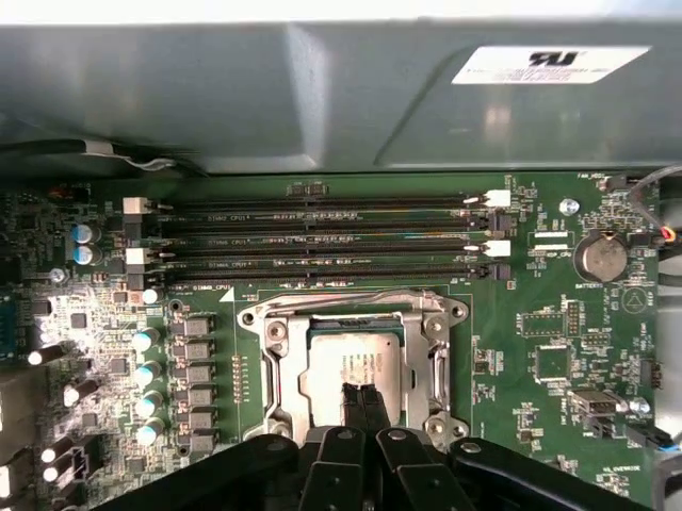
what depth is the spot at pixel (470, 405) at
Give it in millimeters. Its depth is about 198 millimeters.
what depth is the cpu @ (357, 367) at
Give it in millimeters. Its depth is about 186 millimeters.
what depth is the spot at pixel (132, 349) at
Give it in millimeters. Its depth is about 190 millimeters.
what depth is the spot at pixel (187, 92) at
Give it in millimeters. Its depth is about 100 millimeters.
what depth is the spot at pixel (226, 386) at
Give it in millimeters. Its depth is about 193 millimeters.
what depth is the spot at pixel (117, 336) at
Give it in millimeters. Its depth is about 189 millimeters.
